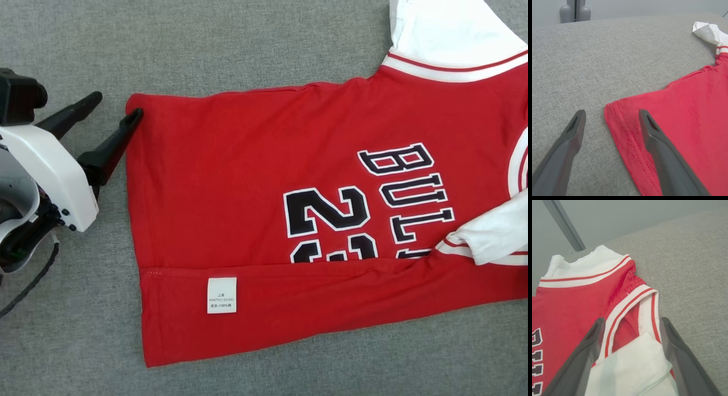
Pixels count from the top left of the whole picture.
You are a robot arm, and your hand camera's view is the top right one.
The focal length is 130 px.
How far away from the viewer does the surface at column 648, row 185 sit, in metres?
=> It's 0.105 metres away.
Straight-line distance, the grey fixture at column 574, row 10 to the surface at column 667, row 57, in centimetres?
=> Looks like 42.4 centimetres.
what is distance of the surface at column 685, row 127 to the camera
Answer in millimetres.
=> The surface at column 685, row 127 sits about 145 millimetres away.
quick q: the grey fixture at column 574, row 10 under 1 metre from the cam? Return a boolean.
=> True
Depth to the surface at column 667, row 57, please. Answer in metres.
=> The camera is 0.223 metres from the surface at column 667, row 57.
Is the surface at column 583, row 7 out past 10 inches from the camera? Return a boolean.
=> True
